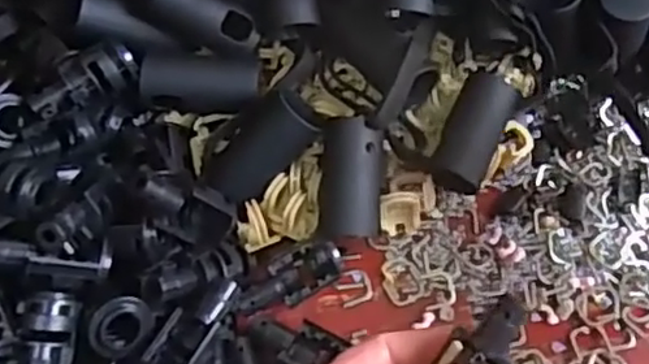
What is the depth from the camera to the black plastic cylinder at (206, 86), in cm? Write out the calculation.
Edges: (139, 80), (258, 87)
Physical size parallel to the image plane ~ 6.4 cm
Apparent size = sqrt((258 - 139)**2 + (87 - 80)**2) = 119 px
Focal length ~ 790 px
Depth = focal length * physical size / apparent size = 790 * 6.4 / 119 = 42.5 cm
